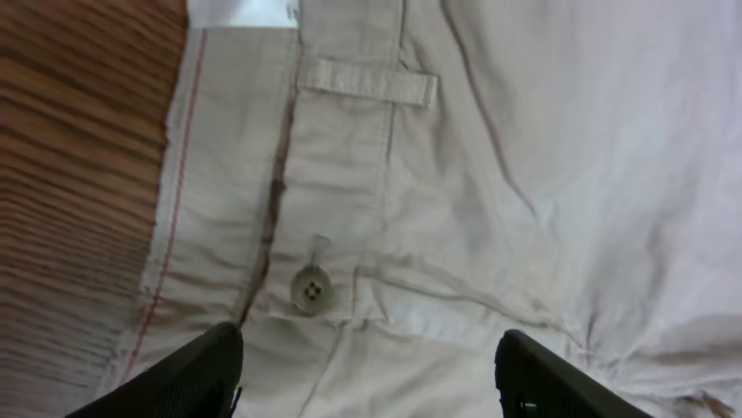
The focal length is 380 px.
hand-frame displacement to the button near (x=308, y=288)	Left: 27 mm; down: 32 mm; forward: 63 mm
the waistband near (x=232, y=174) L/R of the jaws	Left
